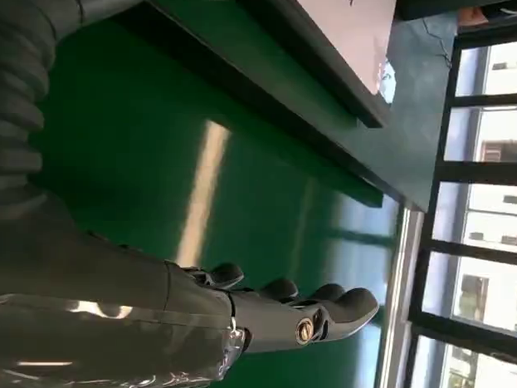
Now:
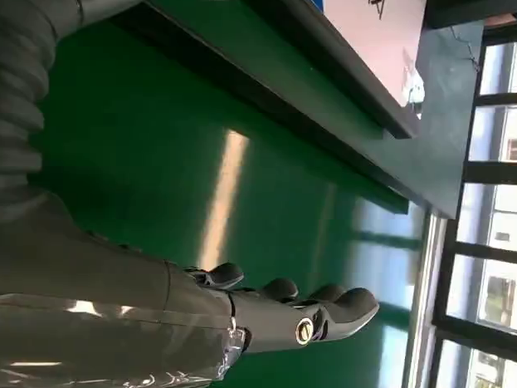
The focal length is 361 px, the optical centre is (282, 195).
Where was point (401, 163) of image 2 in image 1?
[375, 155]
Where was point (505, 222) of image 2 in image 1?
[479, 221]
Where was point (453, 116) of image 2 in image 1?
[425, 109]
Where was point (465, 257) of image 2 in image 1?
[440, 255]
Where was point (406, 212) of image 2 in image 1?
[380, 205]
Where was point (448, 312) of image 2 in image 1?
[423, 309]
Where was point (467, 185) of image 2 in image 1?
[443, 184]
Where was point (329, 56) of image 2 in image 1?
[302, 42]
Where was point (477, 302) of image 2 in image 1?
[451, 299]
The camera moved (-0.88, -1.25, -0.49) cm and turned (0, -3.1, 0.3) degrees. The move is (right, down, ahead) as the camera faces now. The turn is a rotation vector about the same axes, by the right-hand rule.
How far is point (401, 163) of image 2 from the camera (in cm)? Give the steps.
In image 1: (375, 155)
Lens distortion: small
With the camera's turn undone = (375, 155) rotated by (0, 3.1, -0.3) degrees = (396, 154)
Parallax in y = 154 − 163 = -9 px, too small to triangulate
Depth by eye ≈ 52.6 cm
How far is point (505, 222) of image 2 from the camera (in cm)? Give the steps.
In image 1: (479, 221)
Lens distortion: small
With the camera's turn undone = (479, 221) rotated by (0, 3.1, -0.3) degrees = (505, 221)
Parallax in y = 221 − 222 = -1 px, too small to triangulate
Depth by eye ≈ 238.2 cm
